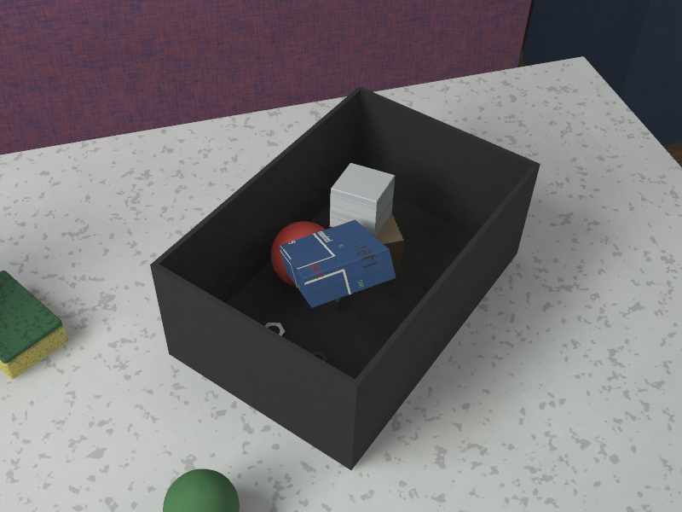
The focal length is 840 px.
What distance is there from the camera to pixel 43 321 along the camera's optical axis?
2.437 ft

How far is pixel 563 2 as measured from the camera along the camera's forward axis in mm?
2142

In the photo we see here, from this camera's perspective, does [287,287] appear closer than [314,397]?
No

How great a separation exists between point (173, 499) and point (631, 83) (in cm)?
167.9

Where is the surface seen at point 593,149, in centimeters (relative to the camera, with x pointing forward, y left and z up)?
(97.0, -29.3, 12.3)

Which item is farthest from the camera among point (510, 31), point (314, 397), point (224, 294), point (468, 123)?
point (510, 31)

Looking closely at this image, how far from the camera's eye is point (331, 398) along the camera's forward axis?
0.629 m

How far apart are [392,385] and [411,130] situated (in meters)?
0.278

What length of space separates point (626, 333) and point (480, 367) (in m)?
0.148

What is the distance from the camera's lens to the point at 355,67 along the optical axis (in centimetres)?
121.6

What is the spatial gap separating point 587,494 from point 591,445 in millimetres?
46

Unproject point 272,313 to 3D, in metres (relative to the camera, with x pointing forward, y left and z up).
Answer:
(0.790, 0.065, -0.054)

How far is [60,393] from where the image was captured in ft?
2.385

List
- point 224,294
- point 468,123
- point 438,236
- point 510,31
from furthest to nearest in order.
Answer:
point 510,31 > point 468,123 > point 438,236 > point 224,294

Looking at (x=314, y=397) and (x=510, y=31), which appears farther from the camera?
(x=510, y=31)

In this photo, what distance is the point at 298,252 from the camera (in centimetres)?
72.3

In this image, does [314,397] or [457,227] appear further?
[457,227]

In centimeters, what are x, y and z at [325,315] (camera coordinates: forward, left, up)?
(79.0, 1.5, -5.6)

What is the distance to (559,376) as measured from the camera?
2.466 ft

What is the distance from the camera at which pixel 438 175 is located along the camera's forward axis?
0.845 m

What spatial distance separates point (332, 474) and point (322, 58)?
26.89 inches

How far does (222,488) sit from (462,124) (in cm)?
55.3

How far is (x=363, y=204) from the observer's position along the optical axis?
76.0 centimetres
